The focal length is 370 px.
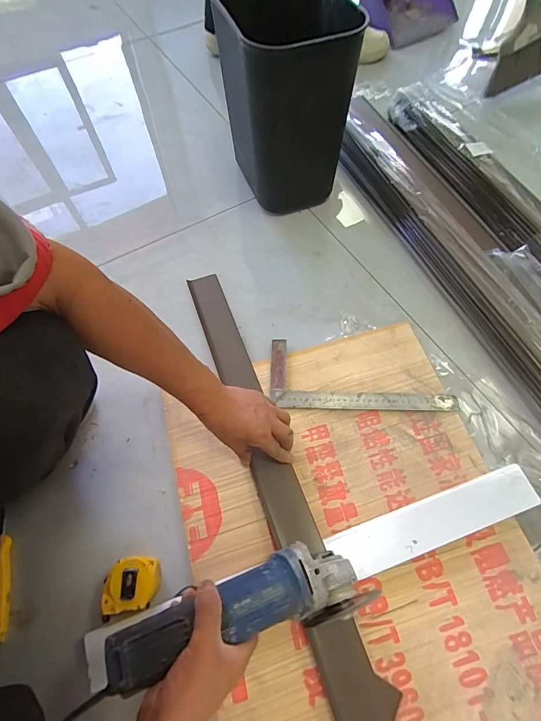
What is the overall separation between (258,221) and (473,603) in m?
0.763

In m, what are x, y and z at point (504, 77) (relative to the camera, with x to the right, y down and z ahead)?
(0.616, -0.744, 0.964)

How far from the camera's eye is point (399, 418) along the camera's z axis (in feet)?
1.934

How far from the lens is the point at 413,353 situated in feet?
2.102

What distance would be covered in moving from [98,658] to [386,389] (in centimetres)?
52.4

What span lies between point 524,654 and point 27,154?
1.430m

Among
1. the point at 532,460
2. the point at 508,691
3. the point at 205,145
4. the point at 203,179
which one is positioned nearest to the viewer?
the point at 508,691

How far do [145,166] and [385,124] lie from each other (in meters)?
0.656

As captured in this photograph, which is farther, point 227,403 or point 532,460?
point 532,460

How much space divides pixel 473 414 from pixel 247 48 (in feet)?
2.141

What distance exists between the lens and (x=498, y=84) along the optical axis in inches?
38.33

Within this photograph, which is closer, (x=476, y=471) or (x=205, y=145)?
(x=476, y=471)

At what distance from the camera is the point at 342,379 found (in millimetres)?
621

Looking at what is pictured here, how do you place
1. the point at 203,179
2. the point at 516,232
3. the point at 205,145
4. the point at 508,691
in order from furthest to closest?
1. the point at 205,145
2. the point at 203,179
3. the point at 516,232
4. the point at 508,691

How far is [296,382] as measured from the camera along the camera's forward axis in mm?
623

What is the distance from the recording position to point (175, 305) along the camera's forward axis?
2.363ft

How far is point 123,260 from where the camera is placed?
0.763 m

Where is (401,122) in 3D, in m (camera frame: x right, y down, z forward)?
(0.327, -0.595, 0.922)

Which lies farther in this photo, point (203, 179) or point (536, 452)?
point (203, 179)

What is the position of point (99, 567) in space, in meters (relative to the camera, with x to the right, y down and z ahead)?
(-0.232, 0.281, 0.513)

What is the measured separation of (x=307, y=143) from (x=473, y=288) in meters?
0.406

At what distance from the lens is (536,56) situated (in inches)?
37.10

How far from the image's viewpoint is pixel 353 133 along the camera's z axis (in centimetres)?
82.3
